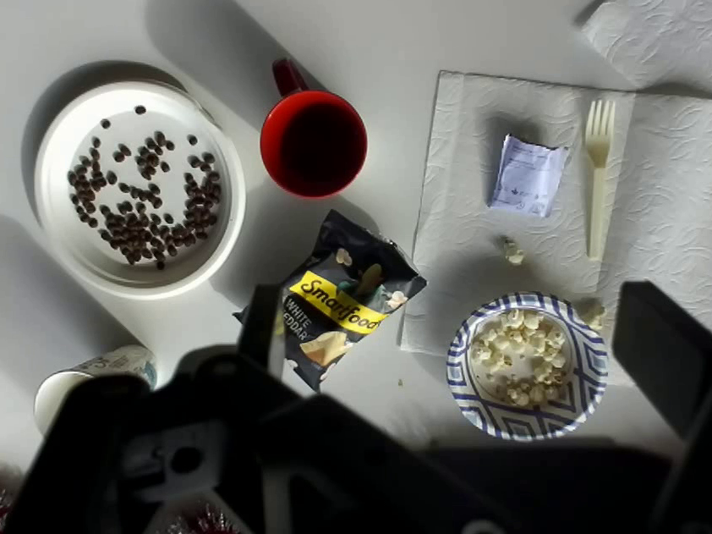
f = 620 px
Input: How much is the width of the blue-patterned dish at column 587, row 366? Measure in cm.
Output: Approximately 14.5 centimeters.
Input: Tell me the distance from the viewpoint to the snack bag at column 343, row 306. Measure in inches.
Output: Approximately 22.8 inches.
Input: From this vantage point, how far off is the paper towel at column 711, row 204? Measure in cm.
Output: Approximately 57.4 centimeters.
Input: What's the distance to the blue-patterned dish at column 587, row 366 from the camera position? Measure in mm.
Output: Approximately 587 millimeters.
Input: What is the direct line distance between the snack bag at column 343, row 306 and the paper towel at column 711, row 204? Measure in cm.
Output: Approximately 35.3 centimeters.
